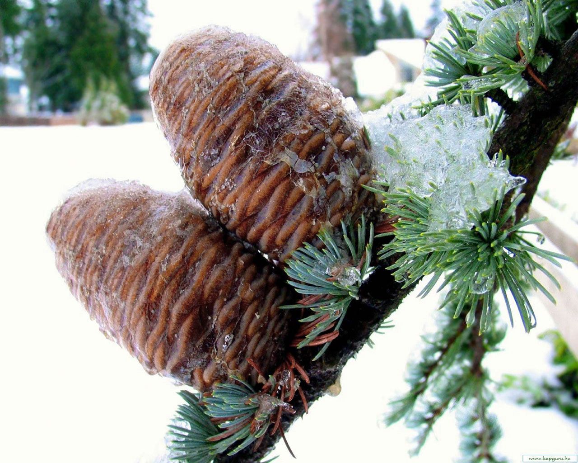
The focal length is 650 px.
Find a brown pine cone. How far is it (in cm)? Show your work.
Location: (169, 282)
Edges: (60, 206), (280, 361)
Size in the image = √((280 − 60)² + (361 − 206)²) = 269 px
True size ≈ 8.0 cm
Depth = focal length × true size ÷ size in the image = 650 × 8.0 ÷ 269 = 19.3 cm
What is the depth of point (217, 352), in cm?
19.2
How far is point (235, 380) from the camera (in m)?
0.19
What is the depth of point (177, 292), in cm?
18.9
